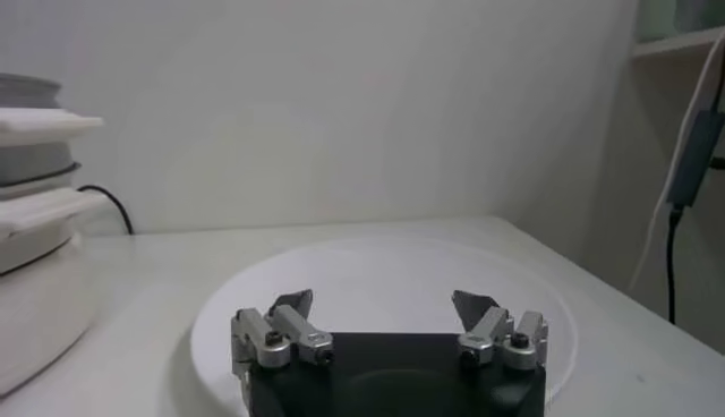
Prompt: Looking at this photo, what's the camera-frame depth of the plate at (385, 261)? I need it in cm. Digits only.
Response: 44.9

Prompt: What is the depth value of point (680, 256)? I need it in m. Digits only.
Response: 0.659

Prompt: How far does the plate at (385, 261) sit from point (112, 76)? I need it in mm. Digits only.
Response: 494

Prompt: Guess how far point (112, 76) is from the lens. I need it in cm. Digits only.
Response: 55.3

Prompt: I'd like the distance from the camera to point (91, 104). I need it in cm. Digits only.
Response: 56.0

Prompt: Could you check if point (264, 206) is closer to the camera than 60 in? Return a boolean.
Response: true

